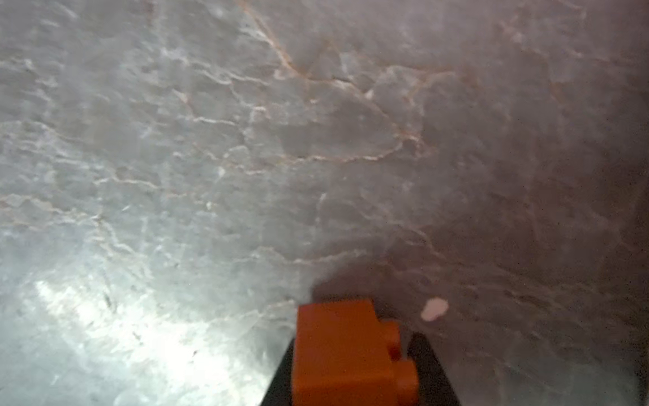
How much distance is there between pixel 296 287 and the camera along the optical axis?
10.8cm

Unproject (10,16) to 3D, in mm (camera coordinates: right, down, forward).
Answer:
(-82, -46, 100)

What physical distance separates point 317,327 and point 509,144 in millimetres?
65

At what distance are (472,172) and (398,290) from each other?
3.6 centimetres

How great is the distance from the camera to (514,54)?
0.09 metres

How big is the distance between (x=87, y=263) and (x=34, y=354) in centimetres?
2.8

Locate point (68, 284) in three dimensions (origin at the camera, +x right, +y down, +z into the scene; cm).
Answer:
(-6.9, 2.0, 11.3)

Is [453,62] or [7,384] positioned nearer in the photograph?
[453,62]

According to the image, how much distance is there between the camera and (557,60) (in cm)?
9.2

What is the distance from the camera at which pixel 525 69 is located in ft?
0.30

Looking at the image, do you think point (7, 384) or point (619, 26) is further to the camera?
point (7, 384)

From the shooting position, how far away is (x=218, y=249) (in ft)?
0.35

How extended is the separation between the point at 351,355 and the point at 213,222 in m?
0.05

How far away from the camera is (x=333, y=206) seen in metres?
0.10

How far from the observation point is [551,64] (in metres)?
0.09

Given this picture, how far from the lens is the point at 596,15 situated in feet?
0.29

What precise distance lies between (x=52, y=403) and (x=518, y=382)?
0.421ft

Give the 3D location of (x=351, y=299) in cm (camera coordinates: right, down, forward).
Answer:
(0.8, 2.4, 10.7)

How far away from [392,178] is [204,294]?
59mm

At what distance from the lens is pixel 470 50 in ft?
0.30
